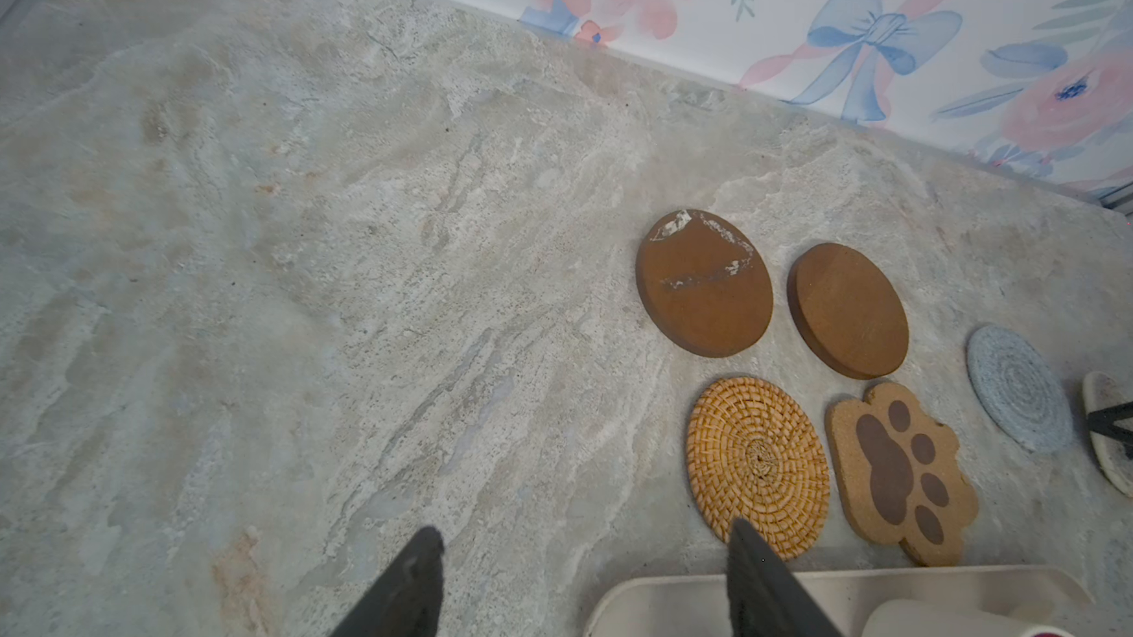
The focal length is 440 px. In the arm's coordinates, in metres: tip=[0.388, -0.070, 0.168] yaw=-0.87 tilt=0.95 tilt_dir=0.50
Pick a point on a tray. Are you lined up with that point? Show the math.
Tray: at (638, 593)
Where the gripper would land if lowered vertically: (493, 540)
Gap right in the picture ≈ 0.079 m
Gap up in the picture ≈ -0.025 m
Picture right, in the arm's axes = (cos(yaw), sin(yaw)) = (cos(-0.87), sin(-0.87)) = (0.645, -0.764)
Picture up, in the arm's axes = (-sin(yaw), cos(yaw)) = (0.764, 0.645)
Move = gap right × picture right + gap up × picture up = 0.079 × (0.645, -0.764) + (-0.025) × (0.764, 0.645) = (0.032, -0.076) m
Goal = tip + move = (0.388, -0.070) + (0.032, -0.076) = (0.420, -0.146) m
Length of the move = √(0.032² + (-0.076)²) = 0.082 m
Lined up (within 0.02 m)? 0.082 ≥ 0.02, so no
